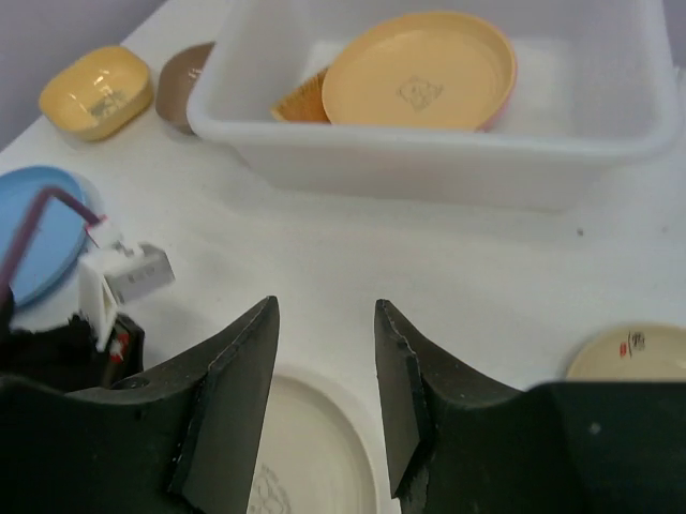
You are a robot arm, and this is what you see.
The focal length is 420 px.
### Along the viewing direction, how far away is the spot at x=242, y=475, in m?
Approx. 0.101 m.

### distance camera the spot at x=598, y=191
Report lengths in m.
Approx. 0.410 m.

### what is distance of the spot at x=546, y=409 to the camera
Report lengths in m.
Approx. 0.033 m.

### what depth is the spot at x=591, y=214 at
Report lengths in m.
Approx. 0.401 m.

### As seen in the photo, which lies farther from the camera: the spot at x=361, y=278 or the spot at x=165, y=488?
The spot at x=361, y=278.

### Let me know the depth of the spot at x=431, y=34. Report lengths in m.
Approx. 0.466 m.

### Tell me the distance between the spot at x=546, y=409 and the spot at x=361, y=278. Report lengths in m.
Approx. 0.378 m.

